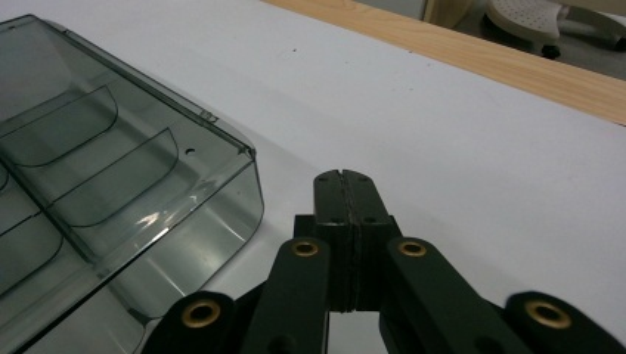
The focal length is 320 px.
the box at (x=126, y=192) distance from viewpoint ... 16.1 centimetres
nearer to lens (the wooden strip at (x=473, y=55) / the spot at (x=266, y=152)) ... the spot at (x=266, y=152)
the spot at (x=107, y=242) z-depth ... 14.3 centimetres
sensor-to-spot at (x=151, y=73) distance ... 23.0 centimetres
